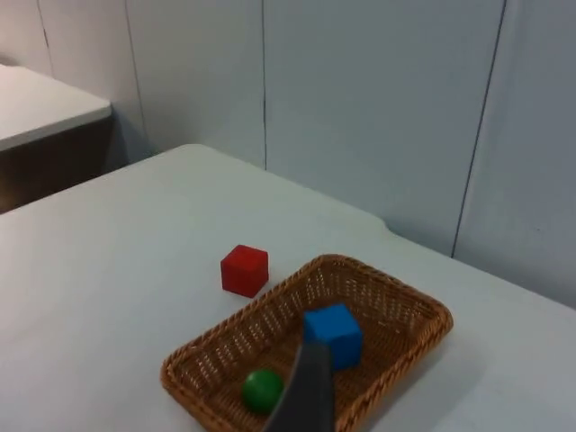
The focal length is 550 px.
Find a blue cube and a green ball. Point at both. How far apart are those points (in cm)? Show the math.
Blue cube: pixel (333, 334), depth ≈ 59.1 cm
Green ball: pixel (262, 390), depth ≈ 55.0 cm
Difference across the image ≈ 8.9 cm
Depth difference = 59.1 - 55.0 = 4.1 cm
Straight-line distance = √(difference across the image² + depth difference²) = √(8.9² + 4.1²) = 9.8 cm
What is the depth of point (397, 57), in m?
0.78
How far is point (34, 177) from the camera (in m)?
1.37
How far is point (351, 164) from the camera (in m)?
0.92
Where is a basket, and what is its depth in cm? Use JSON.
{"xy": [208, 361], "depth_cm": 58.9}
